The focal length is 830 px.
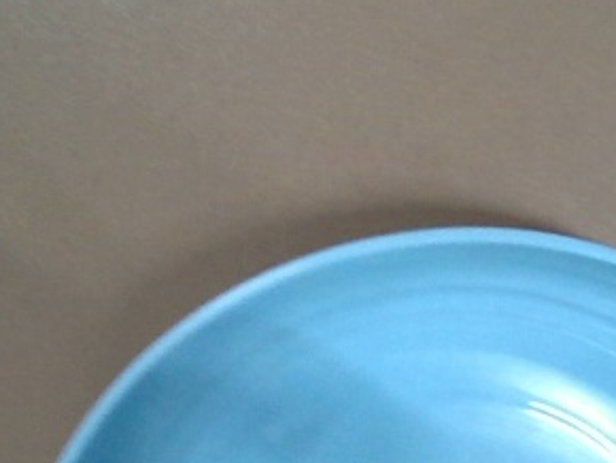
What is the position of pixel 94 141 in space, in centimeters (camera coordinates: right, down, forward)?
(-4.9, -2.0, 19.6)

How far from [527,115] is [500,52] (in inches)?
0.62

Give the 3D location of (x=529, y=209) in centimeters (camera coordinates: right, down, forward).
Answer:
(5.2, -0.5, 19.1)

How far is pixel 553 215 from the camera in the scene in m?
0.191

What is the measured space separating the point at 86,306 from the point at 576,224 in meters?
0.118

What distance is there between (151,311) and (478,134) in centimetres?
8.7

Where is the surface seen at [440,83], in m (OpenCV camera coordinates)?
(0.031, -0.033, 0.191)

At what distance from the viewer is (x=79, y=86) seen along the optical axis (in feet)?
0.643

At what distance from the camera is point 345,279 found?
17.3cm

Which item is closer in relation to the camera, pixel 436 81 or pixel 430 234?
pixel 430 234

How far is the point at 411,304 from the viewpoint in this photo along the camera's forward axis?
18.0 centimetres

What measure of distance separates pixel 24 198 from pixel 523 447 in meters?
0.131

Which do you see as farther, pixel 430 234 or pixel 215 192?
pixel 215 192

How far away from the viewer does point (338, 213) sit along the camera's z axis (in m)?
0.194

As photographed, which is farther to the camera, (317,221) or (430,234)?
(317,221)

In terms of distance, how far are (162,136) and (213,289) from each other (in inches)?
1.46

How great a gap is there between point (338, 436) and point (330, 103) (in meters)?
0.077

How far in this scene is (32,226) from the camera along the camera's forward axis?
0.198m

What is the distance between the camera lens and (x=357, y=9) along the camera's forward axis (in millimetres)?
192

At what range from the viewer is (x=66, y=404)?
0.200 m

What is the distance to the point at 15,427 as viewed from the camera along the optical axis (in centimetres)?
20.1
